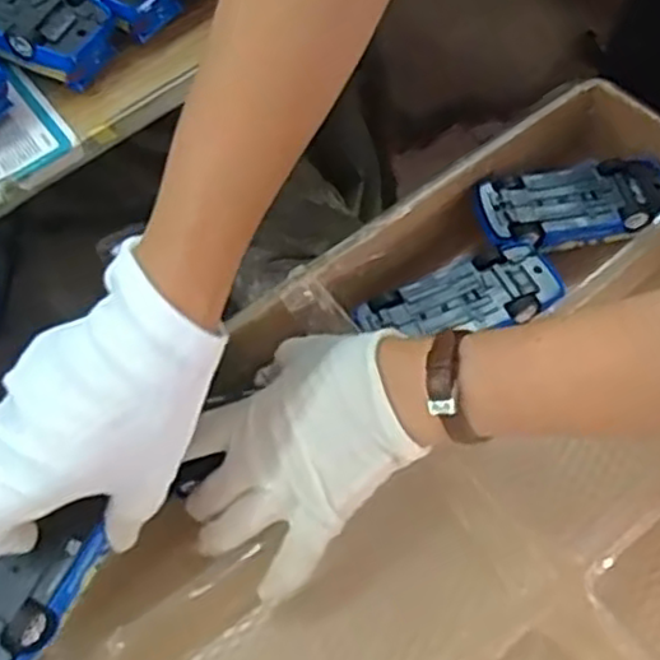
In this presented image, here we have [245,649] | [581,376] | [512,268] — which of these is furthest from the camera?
[512,268]

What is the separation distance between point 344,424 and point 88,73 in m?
0.247

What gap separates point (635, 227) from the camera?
54.6cm

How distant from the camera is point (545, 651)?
0.469 meters

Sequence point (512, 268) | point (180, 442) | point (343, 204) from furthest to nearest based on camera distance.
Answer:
point (343, 204), point (512, 268), point (180, 442)

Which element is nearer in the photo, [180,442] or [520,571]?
[180,442]

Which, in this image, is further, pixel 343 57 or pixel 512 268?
pixel 512 268

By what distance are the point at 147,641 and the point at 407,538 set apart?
15.6 centimetres

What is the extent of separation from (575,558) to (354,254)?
0.211 metres

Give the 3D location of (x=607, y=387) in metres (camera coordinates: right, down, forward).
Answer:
(0.110, 0.021, 0.335)

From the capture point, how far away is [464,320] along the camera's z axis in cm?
50.6

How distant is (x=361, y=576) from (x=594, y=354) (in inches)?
8.50

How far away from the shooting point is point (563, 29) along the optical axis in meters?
1.513

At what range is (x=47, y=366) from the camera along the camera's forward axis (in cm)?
38.1

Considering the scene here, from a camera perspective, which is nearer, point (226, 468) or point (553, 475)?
point (226, 468)

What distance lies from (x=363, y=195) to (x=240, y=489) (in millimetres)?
376

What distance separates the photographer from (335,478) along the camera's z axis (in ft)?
1.381

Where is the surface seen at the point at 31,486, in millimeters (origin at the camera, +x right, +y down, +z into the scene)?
(-129, 65, 356)

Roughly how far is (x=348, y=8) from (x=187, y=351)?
16.4cm

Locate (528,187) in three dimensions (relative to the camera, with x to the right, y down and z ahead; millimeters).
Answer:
(134, -98, 547)

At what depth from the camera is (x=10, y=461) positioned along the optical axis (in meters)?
0.361

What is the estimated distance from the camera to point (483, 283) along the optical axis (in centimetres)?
51.6

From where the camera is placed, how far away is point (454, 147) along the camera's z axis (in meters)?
1.340
